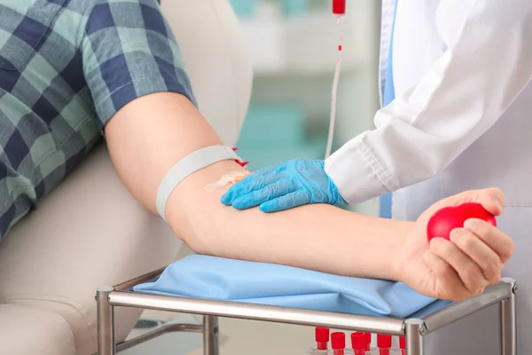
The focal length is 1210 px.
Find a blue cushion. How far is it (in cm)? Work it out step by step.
Position in the image: (285, 287)
Edge pixels: (136, 287), (445, 303)
Span in pixels = sqrt((445 - 136)**2 + (303 - 287)**2) = 309 px
True span ~ 35.3 cm
Depth = focal length * true span / span in pixels = 1210 * 35.3 / 309 = 138.2 cm
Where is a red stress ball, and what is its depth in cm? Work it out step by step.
Position in the image: (456, 219)
Edge pixels: (426, 228), (486, 210)
Span in pixels = sqrt((486 - 426)**2 + (228 - 210)**2) = 63 px
True span ~ 6.4 cm
Depth = focal length * true span / span in pixels = 1210 * 6.4 / 63 = 122.9 cm
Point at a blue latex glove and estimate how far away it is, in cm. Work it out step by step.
Position in the image: (285, 187)
Edge pixels: (222, 196), (333, 183)
Span in pixels = sqrt((333 - 222)**2 + (196 - 183)**2) = 112 px
True span ~ 14.1 cm
Depth = focal length * true span / span in pixels = 1210 * 14.1 / 112 = 152.3 cm
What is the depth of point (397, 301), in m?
1.34
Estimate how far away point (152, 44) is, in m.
1.70
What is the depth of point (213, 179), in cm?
157.9
